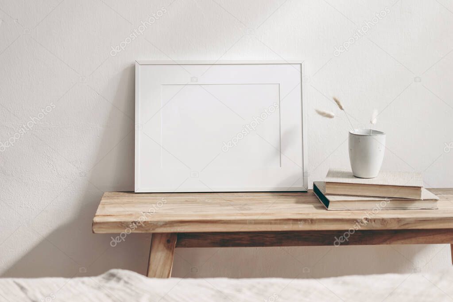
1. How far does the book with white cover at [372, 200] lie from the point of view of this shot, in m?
Roughly 1.29 m.
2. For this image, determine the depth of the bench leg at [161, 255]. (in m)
About 1.29 m.
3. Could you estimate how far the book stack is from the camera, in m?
I'd say 1.30 m.
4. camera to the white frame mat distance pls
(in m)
That's 1.45 m.
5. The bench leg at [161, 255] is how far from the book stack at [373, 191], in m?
It comes to 0.48 m.
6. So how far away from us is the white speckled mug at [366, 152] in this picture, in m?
I'd estimate 1.33 m.
